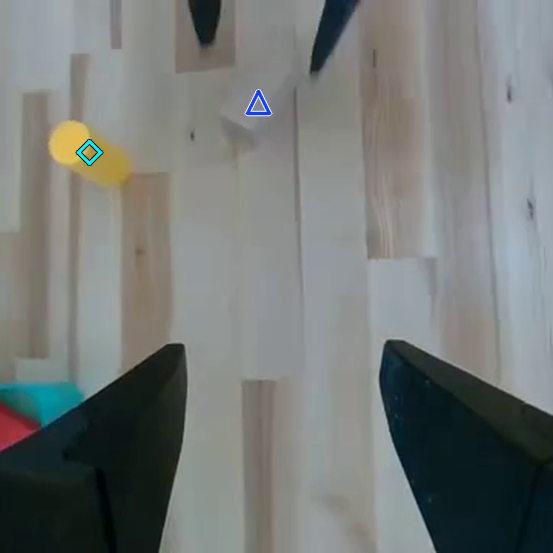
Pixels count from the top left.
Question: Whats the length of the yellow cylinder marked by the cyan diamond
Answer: 6.3 centimeters

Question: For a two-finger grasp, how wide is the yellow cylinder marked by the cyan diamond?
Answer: 2.8 centimeters

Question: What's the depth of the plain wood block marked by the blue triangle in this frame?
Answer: 35.8 centimeters

